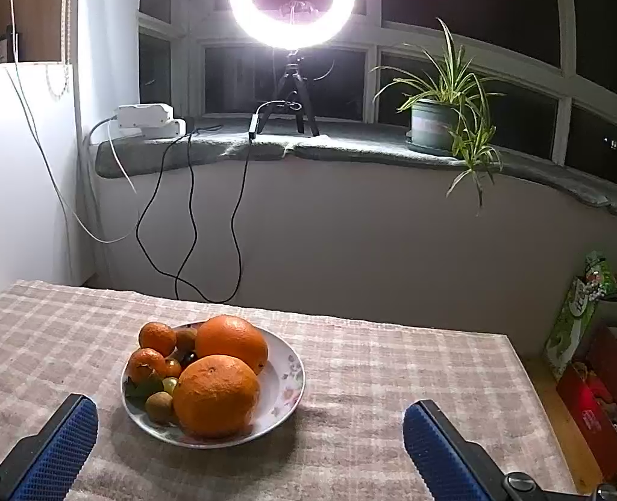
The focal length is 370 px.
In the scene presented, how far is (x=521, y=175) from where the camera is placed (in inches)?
26.95

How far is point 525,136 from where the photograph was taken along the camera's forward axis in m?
1.380

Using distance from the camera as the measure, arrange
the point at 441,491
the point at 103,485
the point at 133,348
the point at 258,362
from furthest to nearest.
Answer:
the point at 133,348, the point at 258,362, the point at 103,485, the point at 441,491

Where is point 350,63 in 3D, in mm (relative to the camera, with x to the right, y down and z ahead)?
(191, -740, 1337)

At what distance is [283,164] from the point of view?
704 millimetres

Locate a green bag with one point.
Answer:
[583,306]

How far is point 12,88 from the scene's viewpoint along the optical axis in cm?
46.2

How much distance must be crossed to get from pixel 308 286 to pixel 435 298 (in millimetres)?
291

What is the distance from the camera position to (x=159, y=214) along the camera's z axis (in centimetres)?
74.3

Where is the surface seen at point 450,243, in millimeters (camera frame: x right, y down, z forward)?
(302, -21, 749)

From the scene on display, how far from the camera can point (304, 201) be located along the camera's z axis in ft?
2.400

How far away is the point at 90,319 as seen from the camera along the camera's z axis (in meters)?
0.438

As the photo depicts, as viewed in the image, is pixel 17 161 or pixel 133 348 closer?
pixel 133 348

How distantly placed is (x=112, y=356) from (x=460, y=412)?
0.402m

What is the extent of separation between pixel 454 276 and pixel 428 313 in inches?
4.17

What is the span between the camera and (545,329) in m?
0.821

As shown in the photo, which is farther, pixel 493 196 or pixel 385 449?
pixel 493 196

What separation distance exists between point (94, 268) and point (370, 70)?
3.902ft
